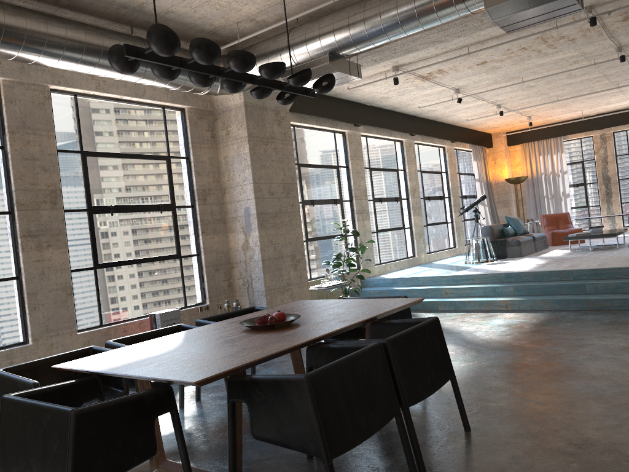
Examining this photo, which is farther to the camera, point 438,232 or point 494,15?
point 438,232

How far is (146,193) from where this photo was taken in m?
6.45

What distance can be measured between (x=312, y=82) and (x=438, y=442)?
13.5ft

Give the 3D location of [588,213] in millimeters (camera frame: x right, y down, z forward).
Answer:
(7451, -610, 14831)

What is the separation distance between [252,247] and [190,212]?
91 cm

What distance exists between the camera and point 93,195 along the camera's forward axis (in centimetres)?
590

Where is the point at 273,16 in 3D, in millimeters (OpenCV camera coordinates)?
(-449, -2416, 5993)

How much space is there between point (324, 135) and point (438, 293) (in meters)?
3.31

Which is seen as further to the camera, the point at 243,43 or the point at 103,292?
the point at 243,43

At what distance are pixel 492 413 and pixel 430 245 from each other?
350 inches

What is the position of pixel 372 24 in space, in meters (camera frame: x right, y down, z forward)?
(0.56, -2.04, 5.25)

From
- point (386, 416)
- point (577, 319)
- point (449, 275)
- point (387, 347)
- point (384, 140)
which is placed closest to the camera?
point (386, 416)

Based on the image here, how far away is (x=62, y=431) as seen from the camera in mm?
2342

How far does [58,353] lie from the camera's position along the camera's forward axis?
17.7ft

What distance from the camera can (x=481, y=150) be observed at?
49.6ft

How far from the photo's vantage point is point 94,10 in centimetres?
536

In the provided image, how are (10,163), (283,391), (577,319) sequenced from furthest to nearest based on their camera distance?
(577,319) → (10,163) → (283,391)

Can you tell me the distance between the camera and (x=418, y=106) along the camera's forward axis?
10826 mm

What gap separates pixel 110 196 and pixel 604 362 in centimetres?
519

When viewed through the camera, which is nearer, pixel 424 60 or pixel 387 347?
pixel 387 347

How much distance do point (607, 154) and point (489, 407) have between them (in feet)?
41.9

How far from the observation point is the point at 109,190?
607 cm

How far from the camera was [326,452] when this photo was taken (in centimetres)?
243
